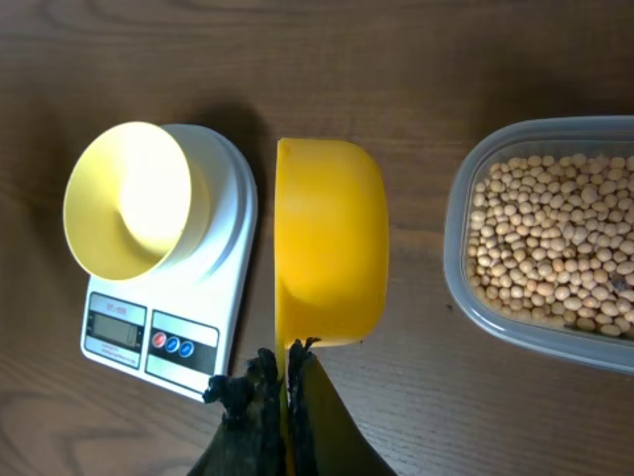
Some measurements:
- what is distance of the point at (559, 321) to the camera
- 233 mm or so.
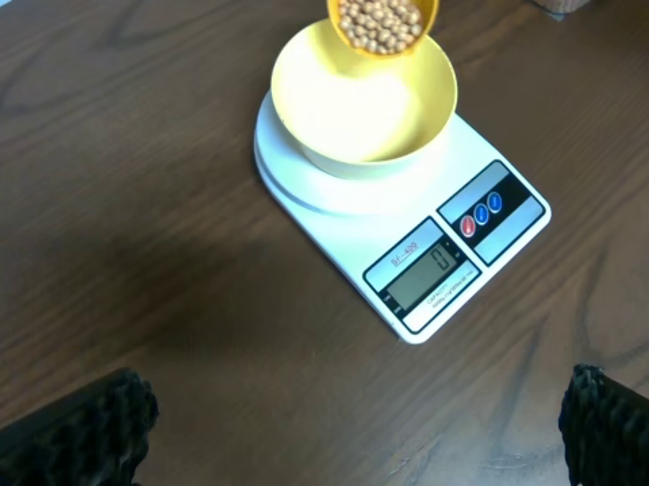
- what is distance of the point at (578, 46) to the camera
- 388 mm or so.
